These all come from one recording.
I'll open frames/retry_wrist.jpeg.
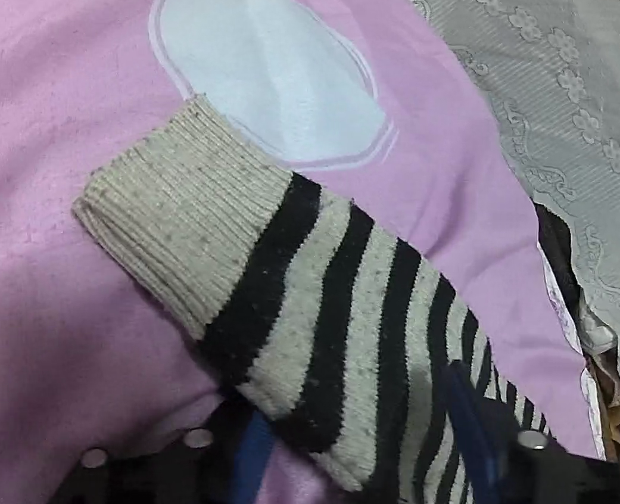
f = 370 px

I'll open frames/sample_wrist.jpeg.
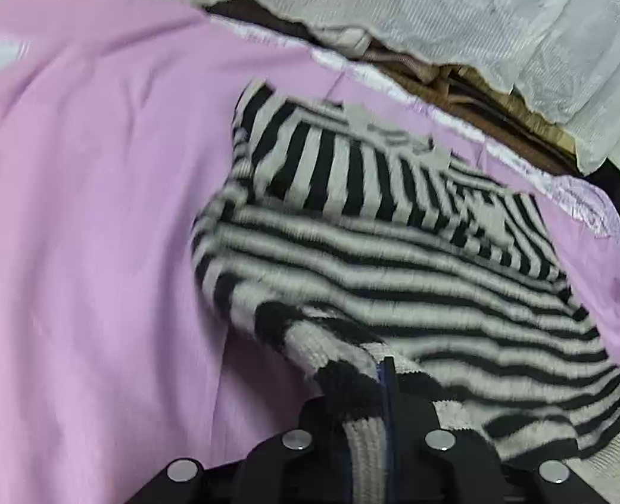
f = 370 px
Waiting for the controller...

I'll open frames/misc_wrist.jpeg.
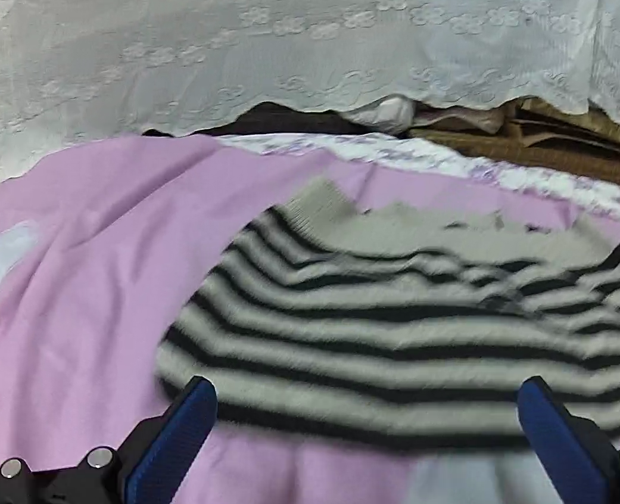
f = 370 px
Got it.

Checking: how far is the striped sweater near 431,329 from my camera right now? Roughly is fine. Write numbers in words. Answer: nine inches
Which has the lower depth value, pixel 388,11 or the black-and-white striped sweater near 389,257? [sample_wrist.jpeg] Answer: the black-and-white striped sweater near 389,257
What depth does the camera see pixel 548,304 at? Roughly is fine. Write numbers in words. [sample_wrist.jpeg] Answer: thirteen inches
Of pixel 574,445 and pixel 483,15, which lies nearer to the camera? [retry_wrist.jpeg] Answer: pixel 574,445
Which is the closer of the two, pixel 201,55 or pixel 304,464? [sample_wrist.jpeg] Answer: pixel 304,464
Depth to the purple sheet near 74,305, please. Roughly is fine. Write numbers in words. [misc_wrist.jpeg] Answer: ten inches
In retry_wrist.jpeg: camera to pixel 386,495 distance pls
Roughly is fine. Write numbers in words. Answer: four inches
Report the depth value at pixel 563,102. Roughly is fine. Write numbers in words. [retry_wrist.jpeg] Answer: sixteen inches
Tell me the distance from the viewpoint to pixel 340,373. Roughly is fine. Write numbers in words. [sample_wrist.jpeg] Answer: four inches
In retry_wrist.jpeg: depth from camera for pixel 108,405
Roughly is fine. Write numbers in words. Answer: three inches
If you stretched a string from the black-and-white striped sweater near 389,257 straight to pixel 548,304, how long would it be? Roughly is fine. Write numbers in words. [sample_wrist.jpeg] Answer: eight inches
